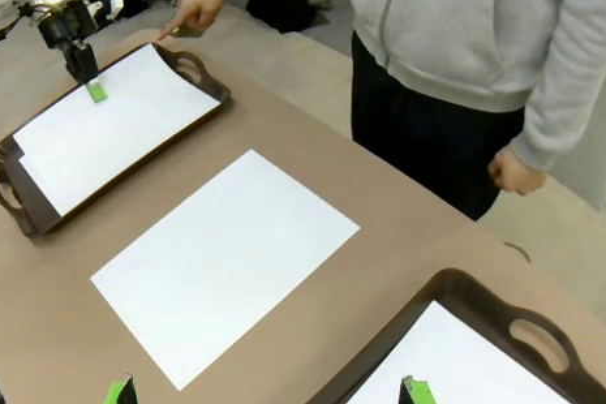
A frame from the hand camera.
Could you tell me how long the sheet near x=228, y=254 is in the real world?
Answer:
293 mm
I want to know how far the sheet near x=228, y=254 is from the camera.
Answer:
590 mm
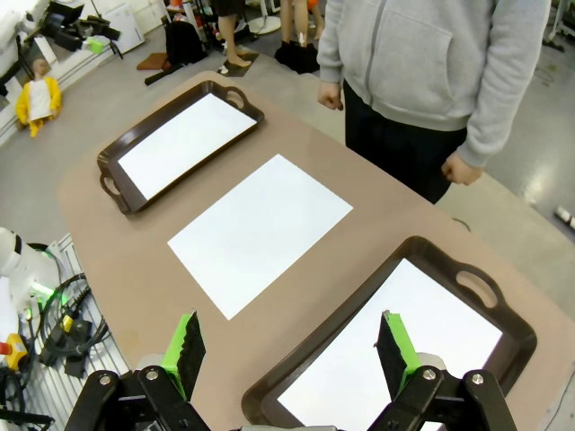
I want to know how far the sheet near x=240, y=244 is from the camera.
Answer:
576 mm
